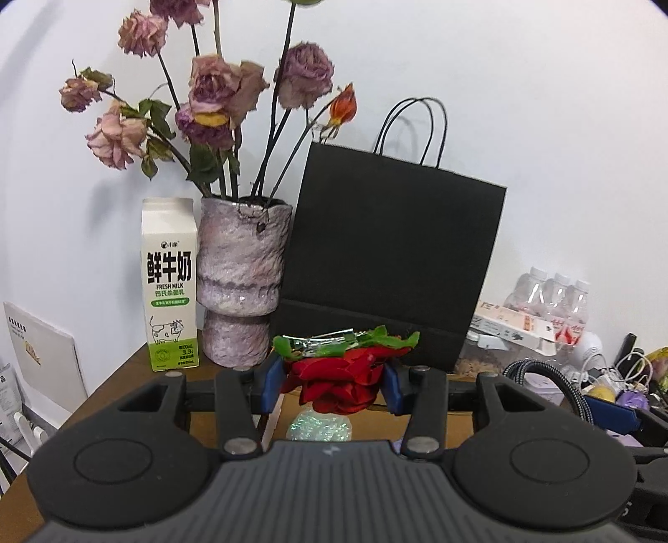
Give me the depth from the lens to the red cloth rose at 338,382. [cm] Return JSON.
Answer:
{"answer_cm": 12.4}
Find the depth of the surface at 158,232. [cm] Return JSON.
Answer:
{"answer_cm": 33.1}
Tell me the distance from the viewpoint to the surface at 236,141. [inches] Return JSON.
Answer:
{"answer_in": 11.8}
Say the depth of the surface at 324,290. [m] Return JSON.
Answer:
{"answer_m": 0.394}
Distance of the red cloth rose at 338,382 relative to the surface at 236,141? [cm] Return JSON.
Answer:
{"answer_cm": 27.8}
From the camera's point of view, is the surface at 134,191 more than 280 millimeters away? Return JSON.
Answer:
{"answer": true}
